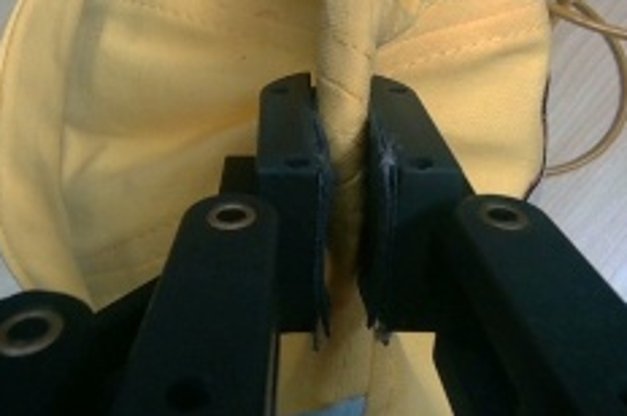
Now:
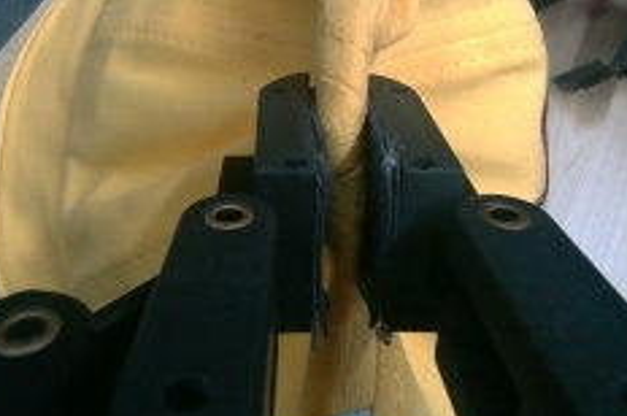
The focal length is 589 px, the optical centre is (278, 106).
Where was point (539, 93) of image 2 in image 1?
moved
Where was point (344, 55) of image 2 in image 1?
moved
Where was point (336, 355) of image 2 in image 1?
moved
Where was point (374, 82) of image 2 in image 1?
moved
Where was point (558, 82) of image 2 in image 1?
out of view
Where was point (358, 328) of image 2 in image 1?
moved
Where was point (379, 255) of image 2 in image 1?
on the gripper
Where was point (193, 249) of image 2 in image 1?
on the gripper
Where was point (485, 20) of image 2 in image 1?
moved
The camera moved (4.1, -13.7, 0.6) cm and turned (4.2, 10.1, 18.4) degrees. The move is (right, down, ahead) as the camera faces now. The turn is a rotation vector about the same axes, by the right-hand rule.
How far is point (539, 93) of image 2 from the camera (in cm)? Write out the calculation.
Same point in image 1: it moved, so can't triangulate
Depth by eye ≈ 15.2 cm
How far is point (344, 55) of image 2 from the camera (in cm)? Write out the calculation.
Same point in image 1: it moved, so can't triangulate
Depth by eye ≈ 9.6 cm
